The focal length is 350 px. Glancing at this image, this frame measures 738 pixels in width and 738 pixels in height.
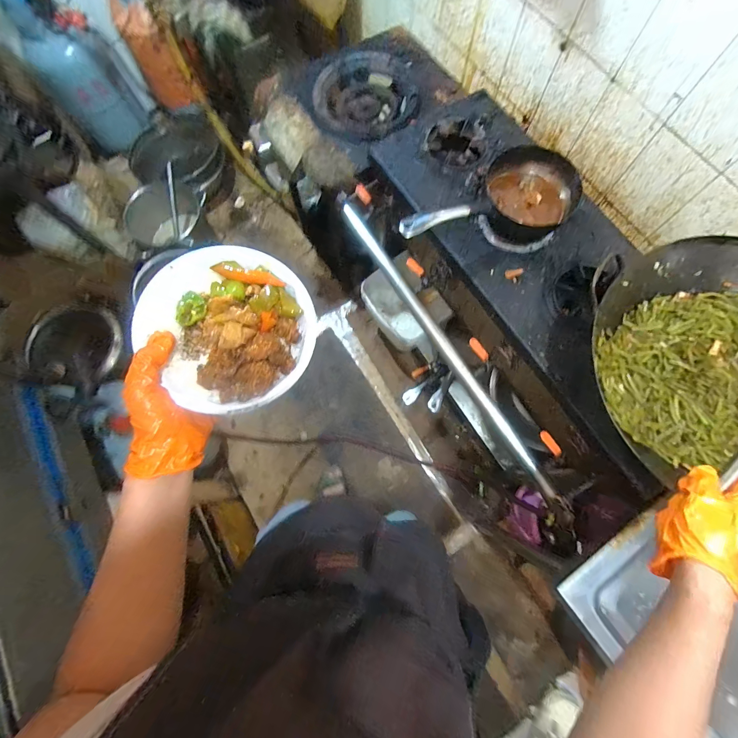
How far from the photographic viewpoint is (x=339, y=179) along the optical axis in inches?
41.82

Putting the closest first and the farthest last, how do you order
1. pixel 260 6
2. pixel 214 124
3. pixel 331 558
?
pixel 331 558 → pixel 260 6 → pixel 214 124

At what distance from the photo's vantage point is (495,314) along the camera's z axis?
80.4 cm

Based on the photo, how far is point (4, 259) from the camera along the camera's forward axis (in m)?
1.266

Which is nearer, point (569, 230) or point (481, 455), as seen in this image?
point (569, 230)

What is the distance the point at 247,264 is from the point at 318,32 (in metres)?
1.735

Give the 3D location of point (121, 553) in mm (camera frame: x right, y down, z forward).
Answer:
(-225, 169, 321)

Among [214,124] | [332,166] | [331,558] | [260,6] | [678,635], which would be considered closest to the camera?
[678,635]

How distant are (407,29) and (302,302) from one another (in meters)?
1.502

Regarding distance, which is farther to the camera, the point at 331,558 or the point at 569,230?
the point at 569,230

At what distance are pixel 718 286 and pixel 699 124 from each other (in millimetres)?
328

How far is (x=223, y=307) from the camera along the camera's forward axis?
354 mm

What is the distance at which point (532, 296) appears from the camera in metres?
0.804

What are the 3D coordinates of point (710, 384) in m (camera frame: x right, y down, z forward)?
(0.638, 0.028, 0.658)

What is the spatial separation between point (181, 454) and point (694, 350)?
0.874 meters

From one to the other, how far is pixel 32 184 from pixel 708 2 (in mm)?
1750

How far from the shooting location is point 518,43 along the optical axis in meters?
0.957

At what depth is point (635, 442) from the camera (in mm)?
638

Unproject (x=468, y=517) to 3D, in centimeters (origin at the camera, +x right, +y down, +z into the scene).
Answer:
(42.8, 63.7, 151.2)

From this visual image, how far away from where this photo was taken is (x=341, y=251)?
1.678 metres

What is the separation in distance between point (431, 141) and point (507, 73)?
14.94 inches

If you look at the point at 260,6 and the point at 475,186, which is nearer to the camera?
the point at 475,186

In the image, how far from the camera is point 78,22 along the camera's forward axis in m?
1.455
